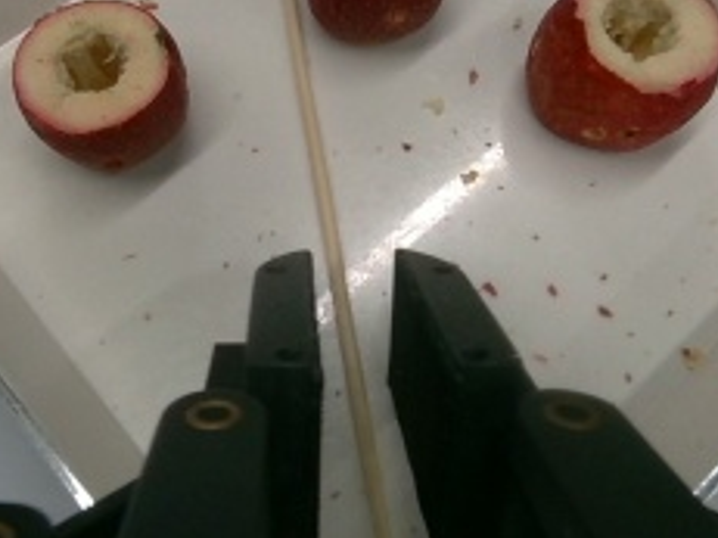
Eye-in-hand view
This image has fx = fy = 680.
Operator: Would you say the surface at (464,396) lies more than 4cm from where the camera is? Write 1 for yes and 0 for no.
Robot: 1
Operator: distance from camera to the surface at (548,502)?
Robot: Approximately 6.2cm
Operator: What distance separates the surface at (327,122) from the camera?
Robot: Approximately 12.9cm
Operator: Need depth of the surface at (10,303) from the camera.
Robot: Approximately 11.0cm
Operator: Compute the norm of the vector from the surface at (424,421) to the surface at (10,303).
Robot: Approximately 7.4cm
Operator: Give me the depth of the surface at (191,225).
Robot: Approximately 12.0cm
